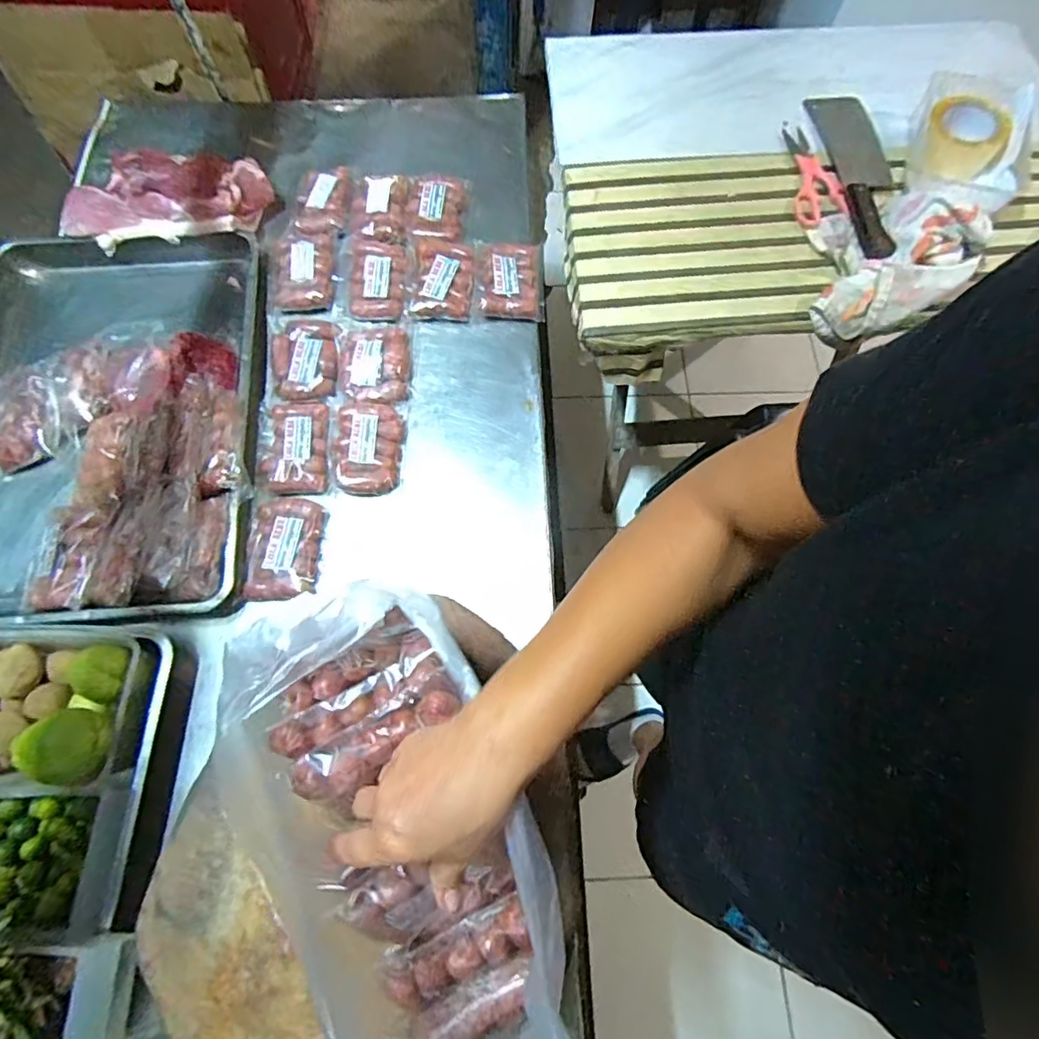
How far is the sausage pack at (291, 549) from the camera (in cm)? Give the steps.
Edge pixels: (285, 497), (285, 599)
True size: about 13.1 cm
Size in the image = 599 - 497 = 102 px
Focal length: about 540 px
Distance = focal length * true size / size in the image = 540 * 13.1 / 102 = 69.4 cm
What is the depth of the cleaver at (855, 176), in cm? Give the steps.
Edge pixels: (828, 98), (890, 256)
True size: about 25.7 cm
Size in the image = sqrt((890 - 828)^2 + (256 - 98)^2) = 170 px
Distance = focal length * true size / size in the image = 540 * 25.7 / 170 = 81.6 cm
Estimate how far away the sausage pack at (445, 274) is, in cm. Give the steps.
Edge pixels: (441, 238), (441, 320)
True size: about 12.6 cm
Size in the image = 320 - 238 = 82 px
Distance = focal length * true size / size in the image = 540 * 12.6 / 82 = 83.0 cm
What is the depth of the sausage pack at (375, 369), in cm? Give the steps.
Edge pixels: (387, 326), (387, 404)
True size: about 11.4 cm
Size in the image = 404 - 326 = 78 px
Distance = focal length * true size / size in the image = 540 * 11.4 / 78 = 78.9 cm
